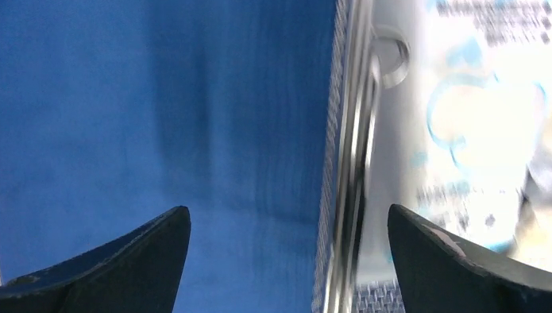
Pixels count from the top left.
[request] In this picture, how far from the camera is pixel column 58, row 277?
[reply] About 7.6 centimeters.
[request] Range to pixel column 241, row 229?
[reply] About 19.1 centimeters.
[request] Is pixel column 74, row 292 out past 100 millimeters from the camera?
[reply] No.
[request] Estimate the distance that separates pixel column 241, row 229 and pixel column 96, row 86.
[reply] About 10.2 centimeters.
